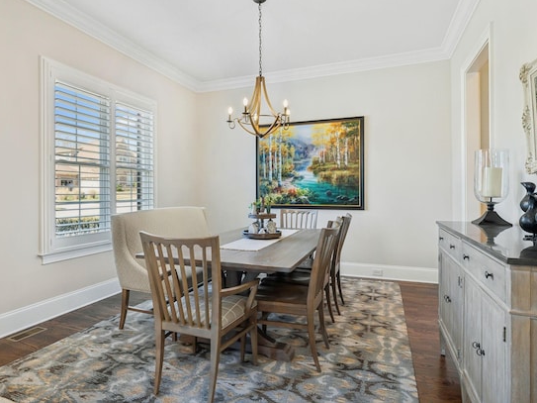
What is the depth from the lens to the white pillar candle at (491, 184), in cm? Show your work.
Edge pixels: (492, 166), (491, 197)
True size across the line of sight: about 19.3 cm
Apparent size = sqrt((492 - 491)^2 + (197 - 166)^2) = 31 px
Focal length: about 350 px
Distance from the camera = focal length * true size / apparent size = 350 * 19.3 / 31 = 217.9 cm
